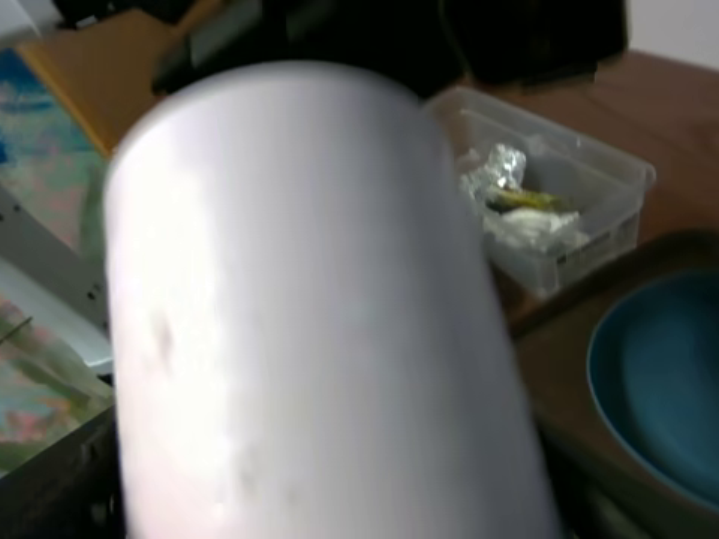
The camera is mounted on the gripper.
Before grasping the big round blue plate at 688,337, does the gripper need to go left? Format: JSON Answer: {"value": false}
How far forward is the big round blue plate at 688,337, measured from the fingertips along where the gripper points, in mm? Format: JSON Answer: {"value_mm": 268}
